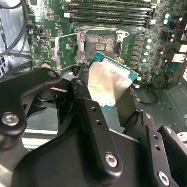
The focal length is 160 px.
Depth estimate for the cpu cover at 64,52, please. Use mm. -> 316 mm
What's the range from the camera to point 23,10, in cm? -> 26.7 cm
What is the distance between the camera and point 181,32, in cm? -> 27.7 cm
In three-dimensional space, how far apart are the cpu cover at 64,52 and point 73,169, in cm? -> 28.5 cm
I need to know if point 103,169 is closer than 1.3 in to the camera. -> No
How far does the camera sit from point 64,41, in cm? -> 30.3 cm
